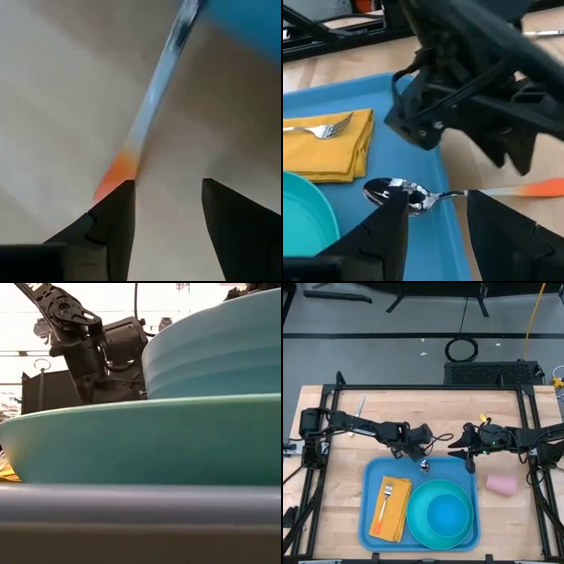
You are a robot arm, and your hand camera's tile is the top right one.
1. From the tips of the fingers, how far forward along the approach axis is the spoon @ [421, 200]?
0.118 m along the approach axis.
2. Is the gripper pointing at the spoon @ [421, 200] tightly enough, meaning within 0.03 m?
no
